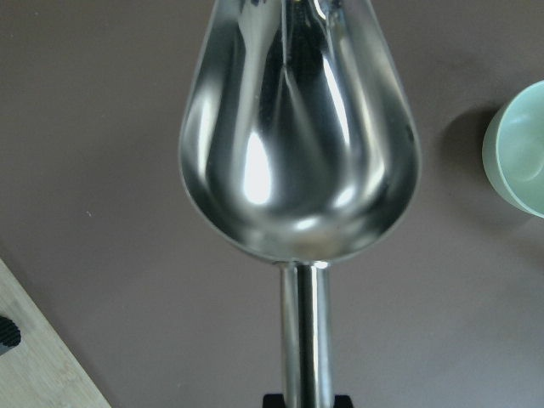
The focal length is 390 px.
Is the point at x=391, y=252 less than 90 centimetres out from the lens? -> yes
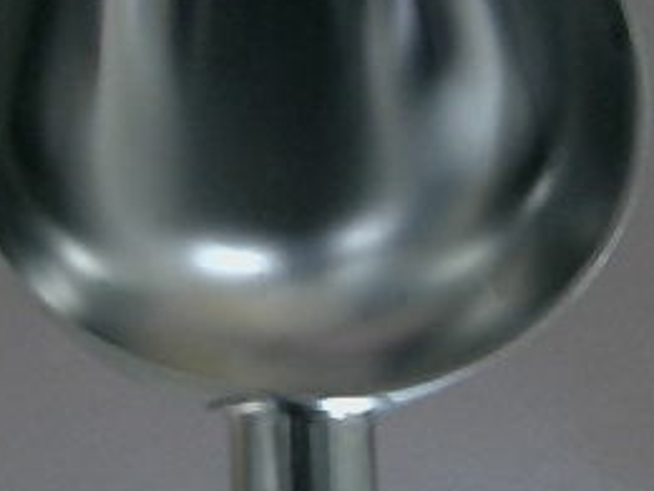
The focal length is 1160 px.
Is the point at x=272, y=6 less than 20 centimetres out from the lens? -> yes
